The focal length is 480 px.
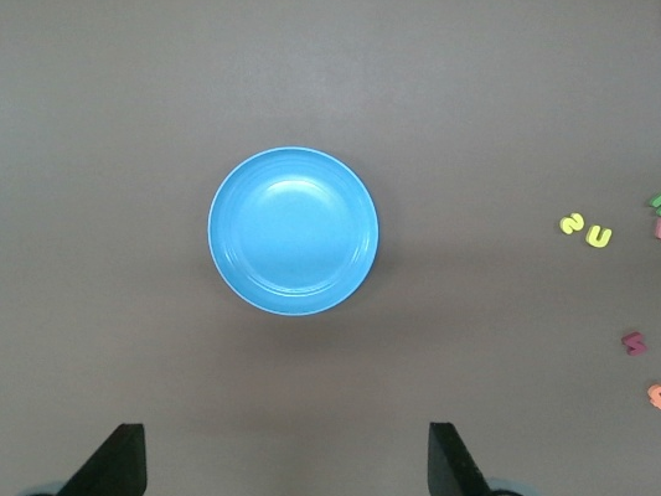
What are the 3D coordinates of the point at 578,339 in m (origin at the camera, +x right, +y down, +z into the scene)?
(0.307, 0.113, 0.598)

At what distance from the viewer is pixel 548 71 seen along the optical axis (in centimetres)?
54.1

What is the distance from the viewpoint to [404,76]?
21.41 inches

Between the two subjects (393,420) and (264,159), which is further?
(393,420)

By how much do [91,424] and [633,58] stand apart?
2.620 ft

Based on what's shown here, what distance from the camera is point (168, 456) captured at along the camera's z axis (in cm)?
63.7

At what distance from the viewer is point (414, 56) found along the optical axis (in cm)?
54.0

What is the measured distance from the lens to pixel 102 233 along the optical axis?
0.58 m

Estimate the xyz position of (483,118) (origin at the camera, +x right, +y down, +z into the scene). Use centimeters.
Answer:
(17.3, -14.8, 55.1)

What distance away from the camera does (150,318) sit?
0.60m

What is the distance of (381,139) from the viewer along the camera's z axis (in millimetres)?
557

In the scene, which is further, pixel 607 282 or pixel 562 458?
pixel 562 458

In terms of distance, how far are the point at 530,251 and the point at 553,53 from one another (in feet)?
0.73

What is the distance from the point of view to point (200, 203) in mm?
573

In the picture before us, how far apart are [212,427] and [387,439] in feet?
0.76

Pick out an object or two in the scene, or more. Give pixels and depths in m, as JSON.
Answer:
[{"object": "blue plate", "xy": [292, 231], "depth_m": 0.571}]

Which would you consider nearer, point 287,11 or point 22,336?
point 287,11

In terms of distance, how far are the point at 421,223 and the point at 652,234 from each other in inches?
10.80
